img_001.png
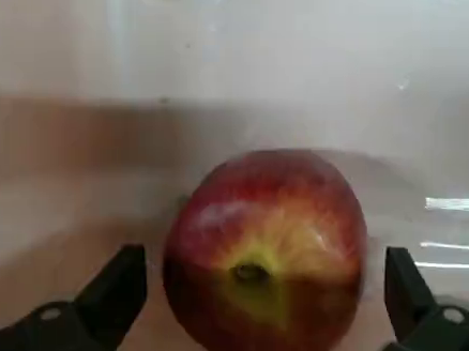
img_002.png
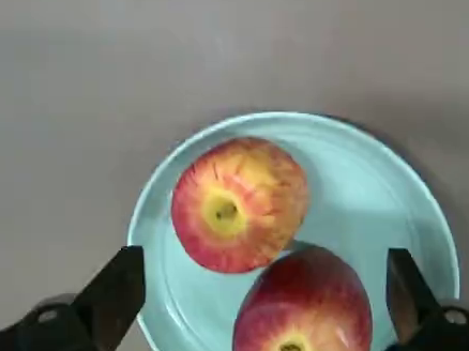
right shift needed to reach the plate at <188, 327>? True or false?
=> False
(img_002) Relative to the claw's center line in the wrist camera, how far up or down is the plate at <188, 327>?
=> Down: 10.1 cm
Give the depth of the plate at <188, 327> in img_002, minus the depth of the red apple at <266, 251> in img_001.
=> 13.9 cm
